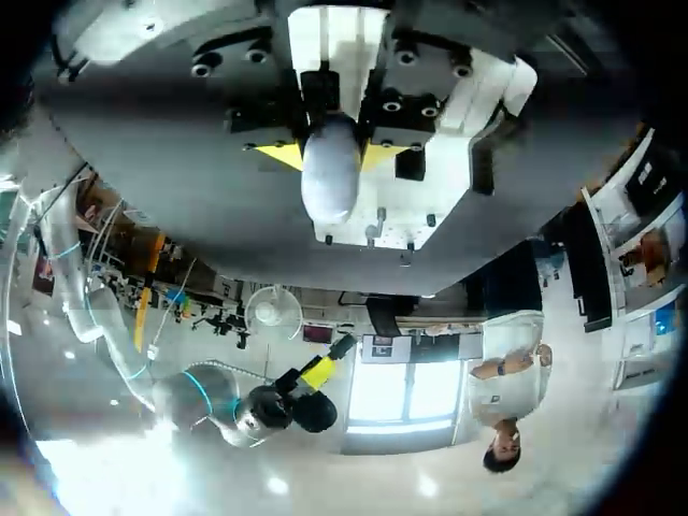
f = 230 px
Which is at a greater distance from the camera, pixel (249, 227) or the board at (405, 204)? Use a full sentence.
Between pixel (249, 227) and the board at (405, 204), the more distant from the lens is pixel (249, 227).
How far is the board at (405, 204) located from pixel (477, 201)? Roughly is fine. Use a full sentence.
The distance from the board at (405, 204) to pixel (477, 201) is 3 inches.
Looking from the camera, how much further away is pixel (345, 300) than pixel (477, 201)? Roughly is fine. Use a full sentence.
With pixel (477, 201) set to zero depth, pixel (345, 300) sits at 76 inches.
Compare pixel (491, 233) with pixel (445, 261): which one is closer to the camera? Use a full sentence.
Of pixel (491, 233) and pixel (445, 261), the lower depth value goes to pixel (491, 233).
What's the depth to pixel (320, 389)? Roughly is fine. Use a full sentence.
In camera coordinates, pixel (320, 389) has a depth of 93 inches.
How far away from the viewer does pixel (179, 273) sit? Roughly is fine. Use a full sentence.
Pixel (179, 273) sits 57 inches from the camera.
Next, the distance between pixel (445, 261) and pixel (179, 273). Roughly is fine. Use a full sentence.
The segment joining pixel (445, 261) and pixel (179, 273) has a length of 69 inches.
